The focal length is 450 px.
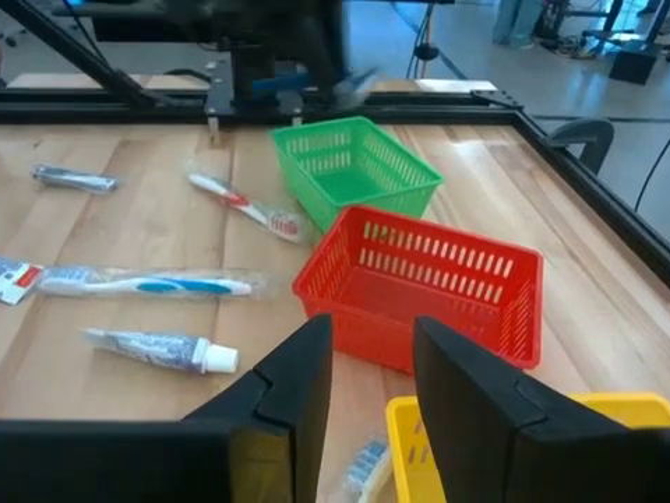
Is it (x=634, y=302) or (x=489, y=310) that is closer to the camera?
(x=489, y=310)

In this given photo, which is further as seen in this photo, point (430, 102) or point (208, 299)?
point (430, 102)

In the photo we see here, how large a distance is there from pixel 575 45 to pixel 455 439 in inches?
187.92

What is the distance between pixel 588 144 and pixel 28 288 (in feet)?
2.045

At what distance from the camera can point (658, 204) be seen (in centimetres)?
212.0

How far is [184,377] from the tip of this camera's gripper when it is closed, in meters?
0.226

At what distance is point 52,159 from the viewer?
50.1cm

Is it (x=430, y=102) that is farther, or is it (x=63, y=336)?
(x=430, y=102)

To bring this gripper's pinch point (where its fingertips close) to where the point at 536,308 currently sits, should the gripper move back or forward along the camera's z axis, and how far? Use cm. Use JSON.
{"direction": "forward", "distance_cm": 16.8}

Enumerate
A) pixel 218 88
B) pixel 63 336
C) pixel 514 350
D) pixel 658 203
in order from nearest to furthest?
pixel 514 350 < pixel 63 336 < pixel 218 88 < pixel 658 203

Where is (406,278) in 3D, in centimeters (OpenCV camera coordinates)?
(5.8, 2.2, 36.7)

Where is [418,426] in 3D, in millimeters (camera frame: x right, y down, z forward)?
(43, 91, 234)

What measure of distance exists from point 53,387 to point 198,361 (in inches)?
3.65

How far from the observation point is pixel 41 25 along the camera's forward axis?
0.505m

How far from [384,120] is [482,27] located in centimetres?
454.8

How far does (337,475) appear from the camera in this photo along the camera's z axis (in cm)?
25.3

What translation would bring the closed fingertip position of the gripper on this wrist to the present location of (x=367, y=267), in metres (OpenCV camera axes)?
(0.015, -0.006, 0.264)

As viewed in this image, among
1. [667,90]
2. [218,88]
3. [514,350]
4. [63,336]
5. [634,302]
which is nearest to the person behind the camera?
[514,350]

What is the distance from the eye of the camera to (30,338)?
31.4 cm

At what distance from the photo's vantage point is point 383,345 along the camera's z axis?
0.284 meters

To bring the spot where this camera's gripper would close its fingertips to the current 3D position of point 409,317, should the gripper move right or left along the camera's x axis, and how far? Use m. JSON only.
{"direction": "right", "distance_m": 0.044}

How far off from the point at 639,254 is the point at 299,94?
45.1 cm

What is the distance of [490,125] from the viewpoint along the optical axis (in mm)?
641

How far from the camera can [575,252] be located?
42.4 cm

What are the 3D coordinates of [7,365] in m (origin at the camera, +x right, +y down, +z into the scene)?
(-0.214, 0.075, 0.296)

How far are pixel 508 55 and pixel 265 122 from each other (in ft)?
12.696

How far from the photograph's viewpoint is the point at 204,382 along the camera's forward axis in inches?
11.60
